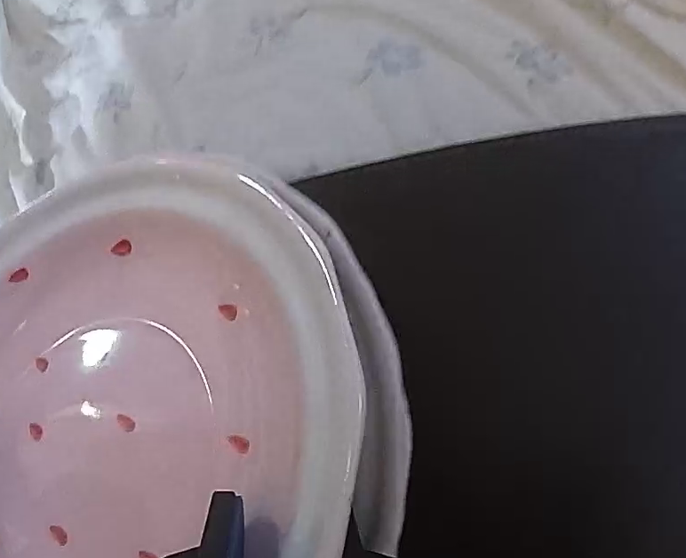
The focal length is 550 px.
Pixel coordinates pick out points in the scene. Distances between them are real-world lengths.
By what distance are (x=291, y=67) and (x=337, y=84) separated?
2.7 centimetres

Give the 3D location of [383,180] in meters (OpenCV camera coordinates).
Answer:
(0.014, -0.034, 0.188)

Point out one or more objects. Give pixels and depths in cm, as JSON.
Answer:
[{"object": "dark mat", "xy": [658, 405], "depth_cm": 13.1}]

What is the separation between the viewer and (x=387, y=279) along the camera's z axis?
175 millimetres

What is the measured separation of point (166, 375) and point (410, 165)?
106 mm

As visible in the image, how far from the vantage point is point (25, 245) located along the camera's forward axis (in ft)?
0.57

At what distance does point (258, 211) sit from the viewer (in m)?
0.14

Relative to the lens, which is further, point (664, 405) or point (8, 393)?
point (8, 393)

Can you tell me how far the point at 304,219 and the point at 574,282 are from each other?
0.265 ft

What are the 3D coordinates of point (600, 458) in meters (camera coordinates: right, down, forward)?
(0.072, 0.046, 0.132)

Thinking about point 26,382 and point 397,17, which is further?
point 397,17

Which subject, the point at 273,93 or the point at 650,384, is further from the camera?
the point at 273,93

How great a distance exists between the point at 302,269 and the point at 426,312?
5.4cm

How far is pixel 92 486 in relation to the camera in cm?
14.8

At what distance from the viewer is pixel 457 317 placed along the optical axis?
0.531 ft

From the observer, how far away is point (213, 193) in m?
0.15

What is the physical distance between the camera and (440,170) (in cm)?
18.2

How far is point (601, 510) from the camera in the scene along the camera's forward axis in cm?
12.7
